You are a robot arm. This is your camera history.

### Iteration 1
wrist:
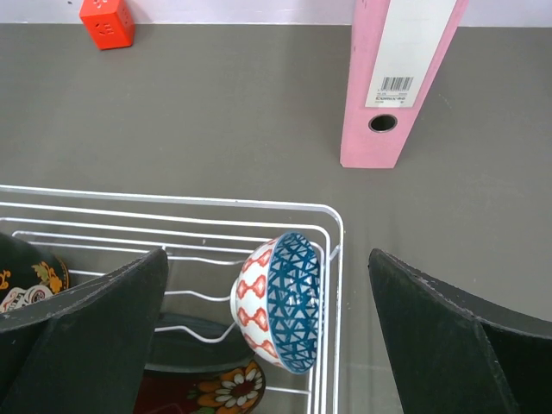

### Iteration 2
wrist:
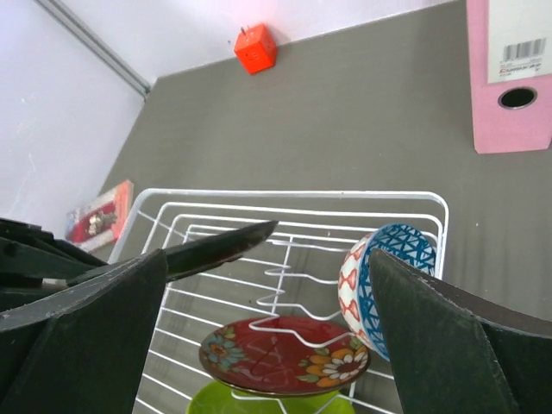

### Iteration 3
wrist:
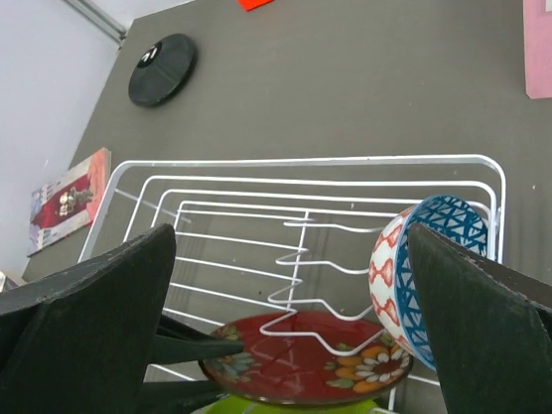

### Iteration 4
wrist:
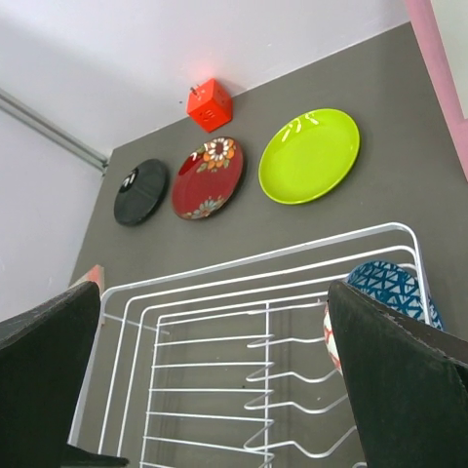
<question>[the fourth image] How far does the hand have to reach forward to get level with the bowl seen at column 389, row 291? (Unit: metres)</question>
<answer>Around 0.103 metres.</answer>
